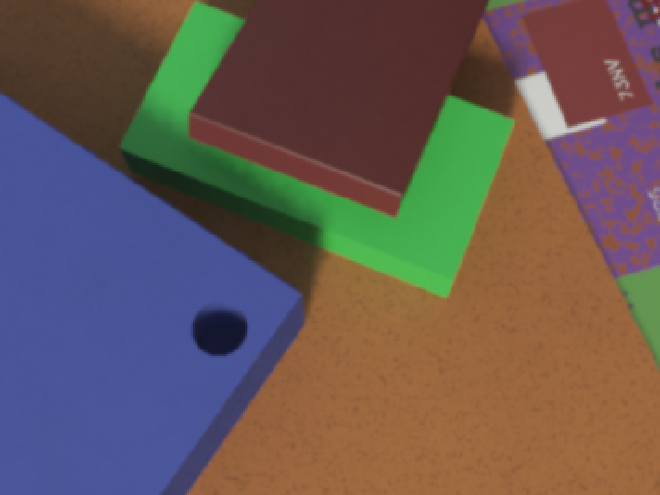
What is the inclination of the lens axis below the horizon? roughly 74 degrees
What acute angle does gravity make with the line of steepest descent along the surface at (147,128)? roughly 90 degrees
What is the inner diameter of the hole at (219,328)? roughly 1.6 cm
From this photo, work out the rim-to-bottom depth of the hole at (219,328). roughly 2.8 cm
